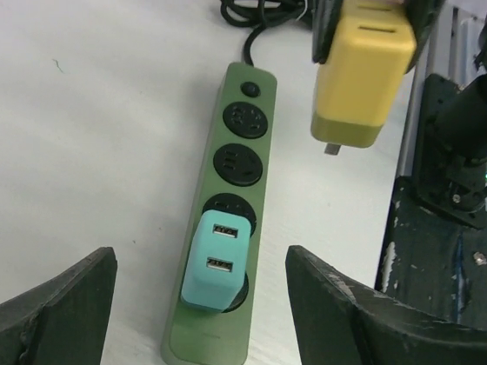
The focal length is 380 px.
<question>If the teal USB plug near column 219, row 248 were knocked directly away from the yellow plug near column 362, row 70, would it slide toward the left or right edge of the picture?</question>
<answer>Left.</answer>
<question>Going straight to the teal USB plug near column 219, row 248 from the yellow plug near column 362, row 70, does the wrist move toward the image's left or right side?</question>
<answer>Left.</answer>
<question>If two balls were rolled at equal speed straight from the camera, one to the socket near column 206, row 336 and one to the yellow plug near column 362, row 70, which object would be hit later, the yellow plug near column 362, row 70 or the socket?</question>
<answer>The socket.</answer>
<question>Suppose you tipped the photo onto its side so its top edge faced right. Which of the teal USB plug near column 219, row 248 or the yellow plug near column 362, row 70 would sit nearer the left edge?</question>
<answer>The teal USB plug.</answer>
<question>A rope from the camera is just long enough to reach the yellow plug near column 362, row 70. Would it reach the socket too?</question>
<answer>No.</answer>
